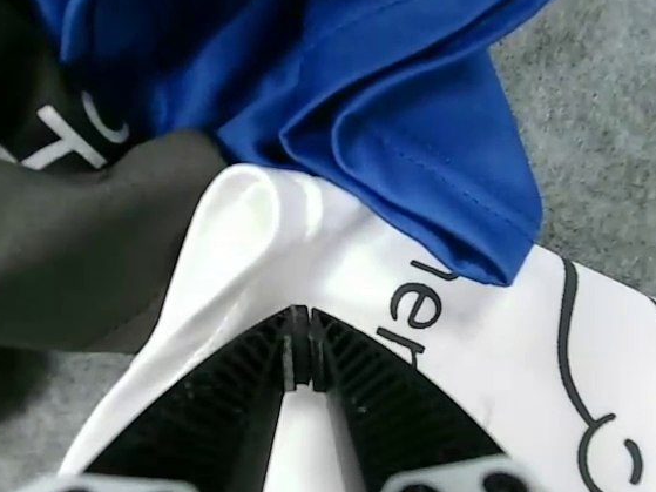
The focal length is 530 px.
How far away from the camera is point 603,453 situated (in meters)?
0.136

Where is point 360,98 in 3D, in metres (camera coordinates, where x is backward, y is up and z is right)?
(-0.116, 0.032, 0.007)

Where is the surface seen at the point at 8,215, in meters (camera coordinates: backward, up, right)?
(-0.101, 0.006, -0.060)

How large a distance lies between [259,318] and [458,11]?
8.1 cm

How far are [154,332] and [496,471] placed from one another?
0.255ft

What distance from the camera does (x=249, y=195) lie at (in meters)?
0.117

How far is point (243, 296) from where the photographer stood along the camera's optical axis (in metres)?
0.124

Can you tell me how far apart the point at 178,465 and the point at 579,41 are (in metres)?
0.136

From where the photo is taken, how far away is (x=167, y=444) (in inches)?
3.41

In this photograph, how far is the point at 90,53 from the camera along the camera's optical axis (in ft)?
0.333

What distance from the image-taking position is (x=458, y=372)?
0.442 ft

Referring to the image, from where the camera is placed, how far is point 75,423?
0.447 ft

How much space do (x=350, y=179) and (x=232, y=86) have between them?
34 millimetres

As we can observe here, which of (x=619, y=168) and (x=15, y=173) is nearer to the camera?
(x=15, y=173)

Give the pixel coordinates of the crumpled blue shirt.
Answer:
(357, 75)

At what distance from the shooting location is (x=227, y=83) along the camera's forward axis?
11.8 centimetres
